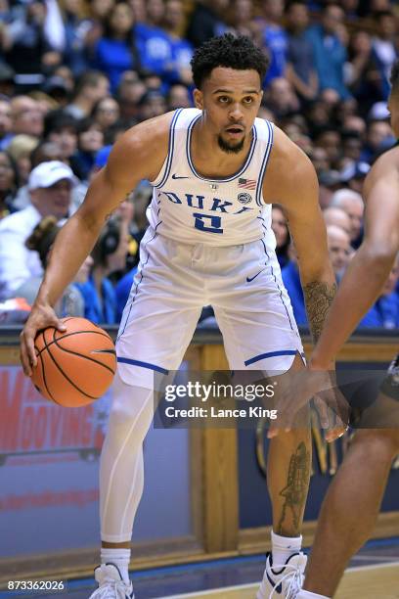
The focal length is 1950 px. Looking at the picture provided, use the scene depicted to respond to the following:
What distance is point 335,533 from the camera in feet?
21.0

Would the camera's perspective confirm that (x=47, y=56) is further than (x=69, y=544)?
Yes

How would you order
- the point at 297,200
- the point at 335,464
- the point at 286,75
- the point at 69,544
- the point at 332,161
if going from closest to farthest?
1. the point at 297,200
2. the point at 69,544
3. the point at 335,464
4. the point at 332,161
5. the point at 286,75

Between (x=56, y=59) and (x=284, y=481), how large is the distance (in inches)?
478

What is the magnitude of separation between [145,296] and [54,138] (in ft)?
22.7

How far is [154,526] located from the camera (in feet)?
37.1

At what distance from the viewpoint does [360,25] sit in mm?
30125

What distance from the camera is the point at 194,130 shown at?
333 inches

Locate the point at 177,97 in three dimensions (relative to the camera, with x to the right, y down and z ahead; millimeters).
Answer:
(-219, -2012, 19453)

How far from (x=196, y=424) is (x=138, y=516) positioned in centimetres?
70

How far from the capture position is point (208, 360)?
11.7m

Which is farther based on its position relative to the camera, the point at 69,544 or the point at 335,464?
the point at 335,464

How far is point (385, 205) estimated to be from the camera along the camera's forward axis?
6316 mm

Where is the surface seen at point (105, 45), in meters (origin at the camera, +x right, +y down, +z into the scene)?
(-1.04, -2.79, 21.45)

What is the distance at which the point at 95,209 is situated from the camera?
847 centimetres

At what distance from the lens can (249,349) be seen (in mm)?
8766

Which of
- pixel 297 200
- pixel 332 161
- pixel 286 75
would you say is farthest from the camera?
pixel 286 75

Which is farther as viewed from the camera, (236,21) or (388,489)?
(236,21)

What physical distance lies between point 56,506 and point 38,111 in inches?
249

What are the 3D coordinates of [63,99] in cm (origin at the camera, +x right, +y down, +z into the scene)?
(-132, -193, 1883)

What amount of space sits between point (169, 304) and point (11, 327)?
5.91ft

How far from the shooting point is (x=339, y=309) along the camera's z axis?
20.4 ft

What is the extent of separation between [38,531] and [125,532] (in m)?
2.04
